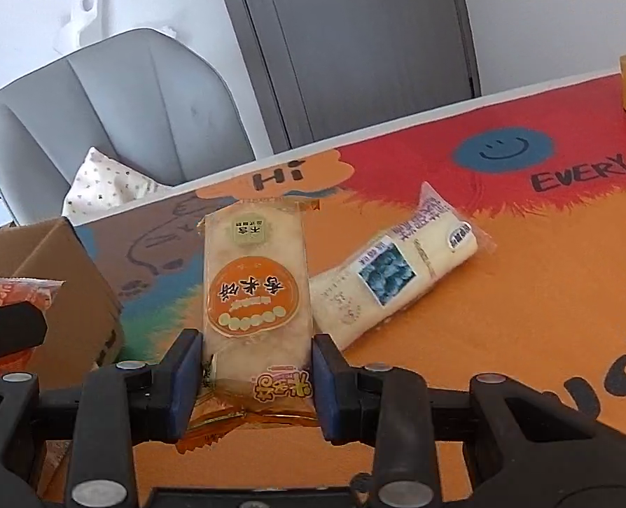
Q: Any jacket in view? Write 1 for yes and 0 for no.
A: 0
Q: Point to the long white bread packet, then give the depth in centimeters. Answer "unknown" if you can't see it.
A: <386, 274>, 28.7 cm
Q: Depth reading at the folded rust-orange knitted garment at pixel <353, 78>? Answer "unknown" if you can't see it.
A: unknown
Q: For this image, determine the depth of the surface at <504, 422>.
A: 7.9 cm
